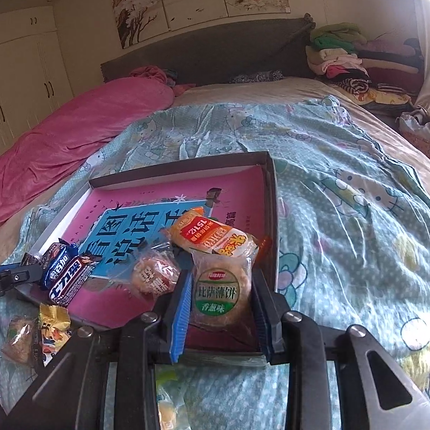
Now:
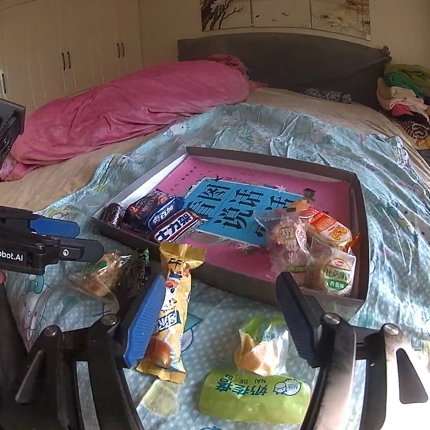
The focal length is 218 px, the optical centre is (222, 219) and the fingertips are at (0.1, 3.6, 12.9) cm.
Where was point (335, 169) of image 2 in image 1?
[245, 154]
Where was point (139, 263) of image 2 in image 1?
[35, 328]
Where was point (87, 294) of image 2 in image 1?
[15, 361]
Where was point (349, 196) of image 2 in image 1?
[264, 182]
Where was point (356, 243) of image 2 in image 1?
[266, 249]
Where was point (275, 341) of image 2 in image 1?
[163, 404]
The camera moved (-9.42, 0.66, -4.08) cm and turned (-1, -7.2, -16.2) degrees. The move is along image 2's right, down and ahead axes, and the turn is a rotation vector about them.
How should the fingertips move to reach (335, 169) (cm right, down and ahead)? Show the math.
In image 1: (245, 154)
Lens distortion: too large to triangulate
Depth by eye ≈ 29.4 cm
Right of the camera ≈ 17.4 cm
Down from the camera ≈ -7.7 cm
From the fingertips = (right, down, depth) - fingertips = (17.4, -7.7, 29.4) - (0.1, 3.6, 12.9) = (17.3, -11.3, 16.5) cm
Between the fingers? no
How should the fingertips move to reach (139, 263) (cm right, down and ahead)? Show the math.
In image 1: (35, 328)
Lens distortion: too large to triangulate
Depth by eye ≈ 18.3 cm
Right of the camera ≈ -7.4 cm
Down from the camera ≈ 4.0 cm
From the fingertips = (right, down, depth) - fingertips = (-7.4, 4.0, 18.3) - (0.1, 3.6, 12.9) = (-7.5, 0.4, 5.4) cm
Between the fingers? no
